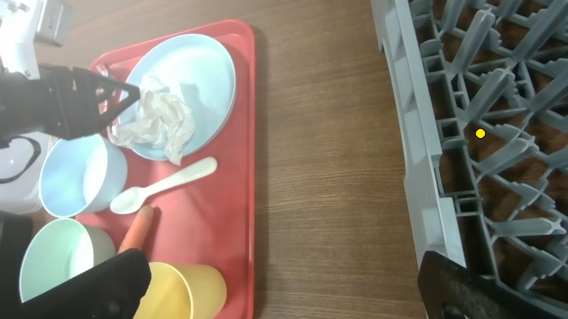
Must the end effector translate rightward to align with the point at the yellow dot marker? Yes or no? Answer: yes
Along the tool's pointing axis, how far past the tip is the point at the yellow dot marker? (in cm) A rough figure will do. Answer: 19 centimeters
